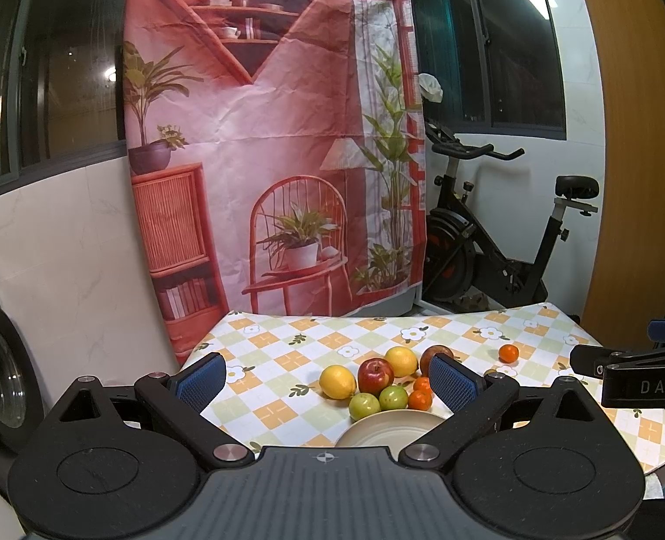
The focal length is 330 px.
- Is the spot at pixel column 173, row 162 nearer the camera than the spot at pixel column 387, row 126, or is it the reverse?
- Closer: the spot at pixel column 173, row 162
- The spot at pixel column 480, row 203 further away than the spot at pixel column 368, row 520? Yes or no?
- Yes.
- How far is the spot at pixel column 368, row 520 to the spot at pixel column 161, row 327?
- 1333 mm
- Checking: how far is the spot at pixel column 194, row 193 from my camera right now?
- 877 mm.
